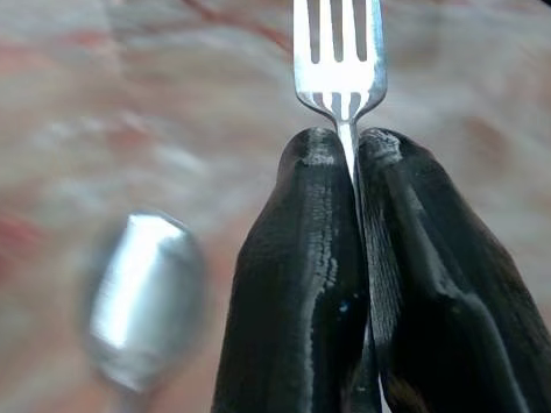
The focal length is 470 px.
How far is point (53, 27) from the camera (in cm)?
61.5
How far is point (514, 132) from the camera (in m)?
0.286
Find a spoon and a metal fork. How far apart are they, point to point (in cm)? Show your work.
Spoon: at (148, 293), depth: about 15.2 cm
Metal fork: at (341, 90), depth: about 11.7 cm
Offset across the image: about 8.4 cm
Depth offset = 15.2 - 11.7 = 3.5 cm
Straight-line distance = sqrt(offset across the image^2 + depth offset^2) = sqrt(8.4^2 + 3.5^2) = 9.1 cm
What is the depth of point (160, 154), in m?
0.282
